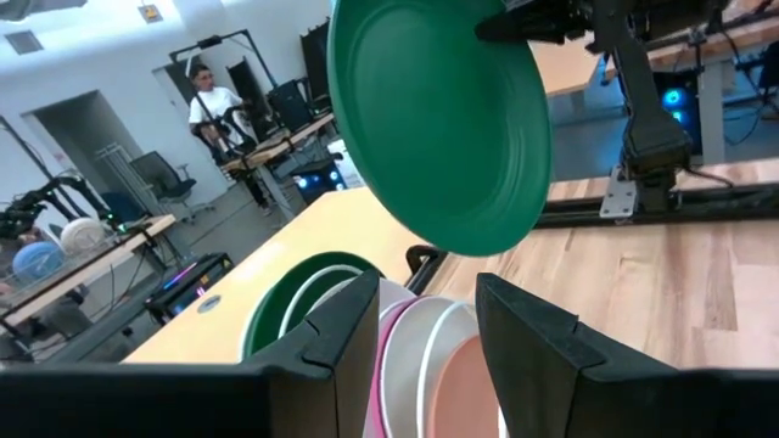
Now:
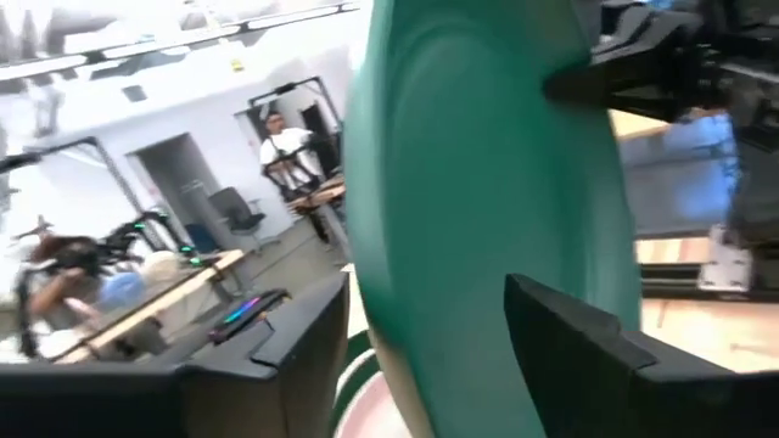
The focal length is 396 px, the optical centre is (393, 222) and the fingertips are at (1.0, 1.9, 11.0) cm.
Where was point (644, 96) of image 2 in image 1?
[541, 29]
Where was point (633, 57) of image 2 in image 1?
[530, 4]
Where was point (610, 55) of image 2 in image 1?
[515, 3]
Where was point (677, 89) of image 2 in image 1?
[559, 21]
